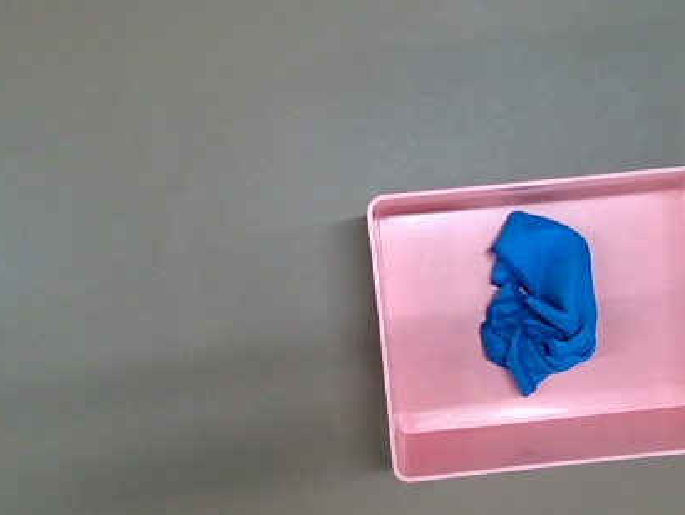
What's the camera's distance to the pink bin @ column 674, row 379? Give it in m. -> 0.640 metres
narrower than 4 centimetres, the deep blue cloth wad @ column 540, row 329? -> no
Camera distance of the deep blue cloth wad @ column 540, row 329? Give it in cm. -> 58.9 centimetres
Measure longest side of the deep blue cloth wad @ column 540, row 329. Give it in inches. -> 6.3 inches
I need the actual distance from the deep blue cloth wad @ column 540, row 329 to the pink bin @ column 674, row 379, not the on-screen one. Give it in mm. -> 164 millimetres
